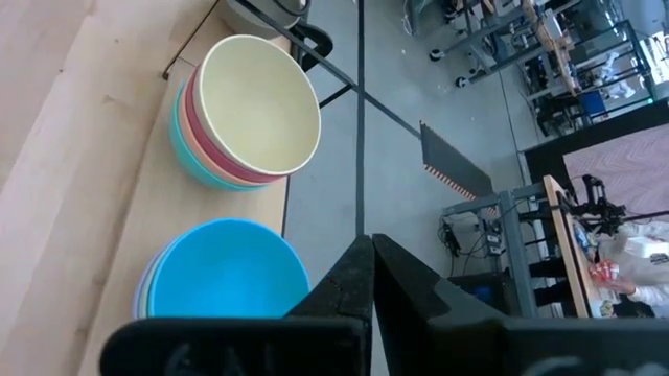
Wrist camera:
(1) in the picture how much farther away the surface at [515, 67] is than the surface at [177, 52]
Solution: about 5.51 meters
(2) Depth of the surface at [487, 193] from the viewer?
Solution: about 3.50 meters
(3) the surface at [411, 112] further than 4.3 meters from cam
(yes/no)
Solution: no
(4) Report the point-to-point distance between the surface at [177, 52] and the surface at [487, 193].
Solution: about 3.52 meters
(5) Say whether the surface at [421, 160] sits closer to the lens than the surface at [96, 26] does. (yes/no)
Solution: no
